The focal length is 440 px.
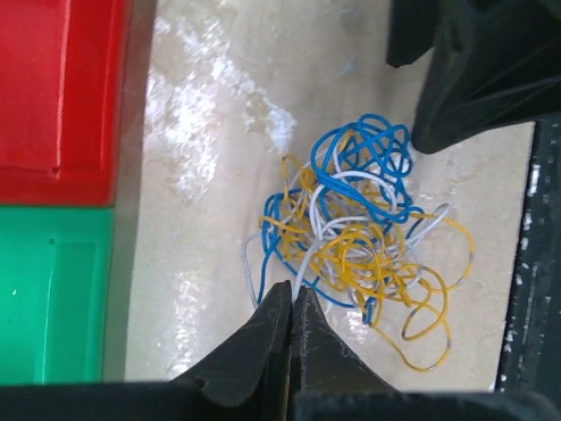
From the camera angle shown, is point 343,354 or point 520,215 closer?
point 343,354

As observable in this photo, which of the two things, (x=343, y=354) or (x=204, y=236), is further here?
(x=204, y=236)

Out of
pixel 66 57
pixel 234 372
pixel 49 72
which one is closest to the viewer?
pixel 234 372

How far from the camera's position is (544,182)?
23.7 centimetres

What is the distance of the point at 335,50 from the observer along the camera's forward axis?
0.764ft

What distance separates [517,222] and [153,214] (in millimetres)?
200

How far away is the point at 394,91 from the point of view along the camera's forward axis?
23.5 cm

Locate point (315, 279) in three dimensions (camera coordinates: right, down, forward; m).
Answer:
(0.019, 0.037, 0.239)

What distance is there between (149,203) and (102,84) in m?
0.064

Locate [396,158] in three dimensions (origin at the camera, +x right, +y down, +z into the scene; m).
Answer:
(0.063, -0.028, 0.235)

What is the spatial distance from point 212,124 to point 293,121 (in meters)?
0.042

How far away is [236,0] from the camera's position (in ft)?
0.756

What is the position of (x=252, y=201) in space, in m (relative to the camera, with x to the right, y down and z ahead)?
(-0.014, -0.004, 0.238)

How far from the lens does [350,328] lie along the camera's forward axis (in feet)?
0.799

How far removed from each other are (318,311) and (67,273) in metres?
0.131

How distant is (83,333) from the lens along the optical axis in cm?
20.5

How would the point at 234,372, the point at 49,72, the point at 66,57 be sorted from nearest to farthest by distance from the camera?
the point at 234,372
the point at 66,57
the point at 49,72

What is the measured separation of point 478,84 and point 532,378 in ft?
0.626

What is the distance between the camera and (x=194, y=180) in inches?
9.31

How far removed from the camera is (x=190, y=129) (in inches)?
9.24

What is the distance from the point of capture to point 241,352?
8.9 centimetres

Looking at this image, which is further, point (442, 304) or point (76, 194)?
point (442, 304)

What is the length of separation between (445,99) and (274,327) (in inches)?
3.75
